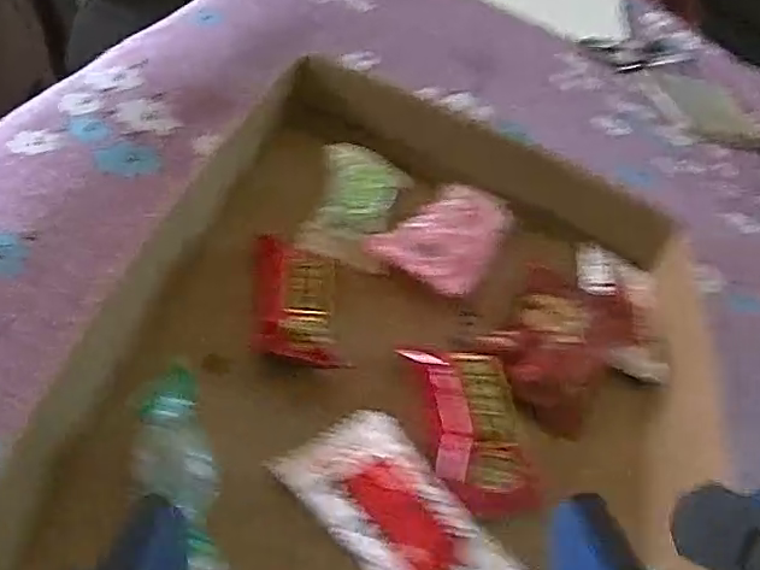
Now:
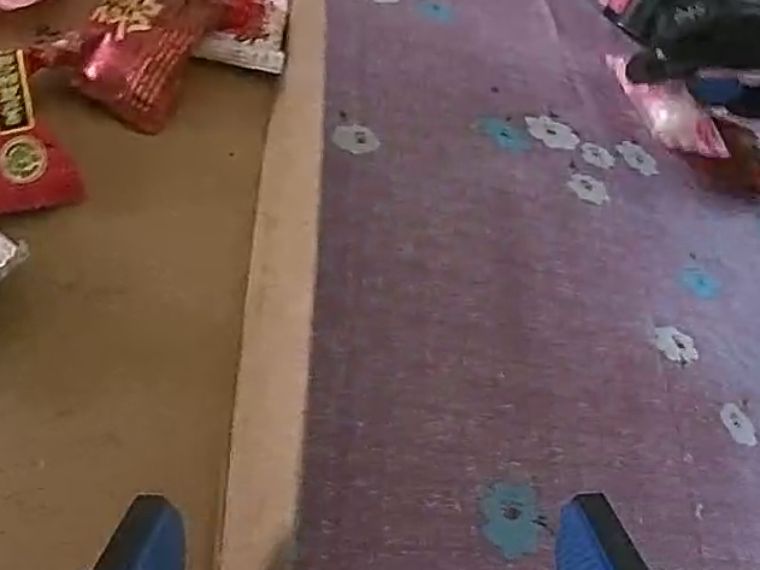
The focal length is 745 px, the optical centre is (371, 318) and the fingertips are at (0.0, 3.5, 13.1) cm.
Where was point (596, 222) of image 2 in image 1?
out of view
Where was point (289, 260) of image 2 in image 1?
out of view
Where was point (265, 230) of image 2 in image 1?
[679, 557]
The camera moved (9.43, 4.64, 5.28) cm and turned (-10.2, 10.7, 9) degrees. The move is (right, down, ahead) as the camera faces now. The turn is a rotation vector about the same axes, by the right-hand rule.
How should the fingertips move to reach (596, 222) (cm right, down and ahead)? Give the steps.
Match in image 1: out of view, so can't triangulate
Estimated depth ≈ 28.5 cm
Right of the camera ≈ 8.9 cm
Down from the camera ≈ -3.8 cm
Offset = (right, down, depth) - fingertips = (8.9, -3.8, 28.5) - (0.0, 3.5, 13.1) = (8.9, -7.3, 15.4) cm
Between the fingers? no
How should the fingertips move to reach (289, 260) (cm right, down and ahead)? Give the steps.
Match in image 1: out of view, so can't triangulate
Estimated depth ≈ 17.8 cm
Right of the camera = (x - centre x) × depth / focal length = (289 - 371) × 17.8 / 745 = -2.0 cm
Down from the camera = (y - centre y) × depth / focal length = (260 - 318) × 17.8 / 745 = -1.4 cm
Offset = (right, down, depth) - fingertips = (-2.0, -1.4, 17.8) - (0.0, 3.5, 13.1) = (-2.0, -4.9, 4.7) cm
Between the fingers? no
